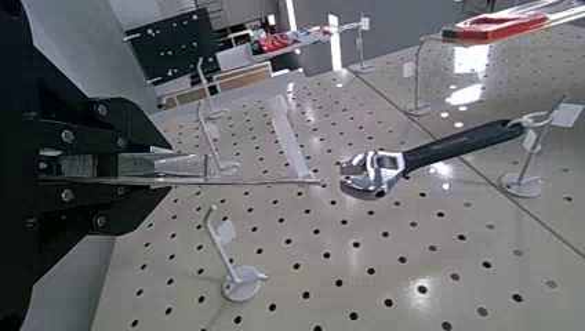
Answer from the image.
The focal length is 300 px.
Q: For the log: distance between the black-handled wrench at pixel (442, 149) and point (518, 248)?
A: Roughly 11.3 cm in a straight line.
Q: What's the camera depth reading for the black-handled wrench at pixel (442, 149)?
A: Somewhere near 21.9 cm.
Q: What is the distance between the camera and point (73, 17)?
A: Looks like 267.4 cm.
